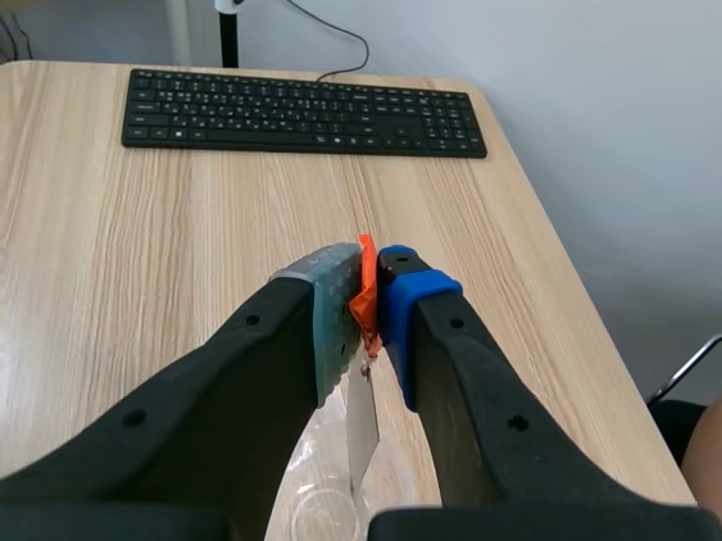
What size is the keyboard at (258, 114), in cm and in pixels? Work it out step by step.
Real span ≈ 40.8 cm
Edges: (126, 107), (478, 126)
Span in pixels = √((478 - 126)² + (126 - 107)²) = 353 px
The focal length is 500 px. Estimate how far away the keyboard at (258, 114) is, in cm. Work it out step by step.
Distance from the camera = focal length × real span / span in pixels = 500 × 40.8 / 353 = 57.8 cm
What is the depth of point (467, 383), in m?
0.073
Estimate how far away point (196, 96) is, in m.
0.560
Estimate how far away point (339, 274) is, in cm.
11.4
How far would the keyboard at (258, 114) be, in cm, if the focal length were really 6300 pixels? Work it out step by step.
Distance from the camera = focal length × real span / span in pixels = 6300 × 40.8 / 353 = 728.2 cm
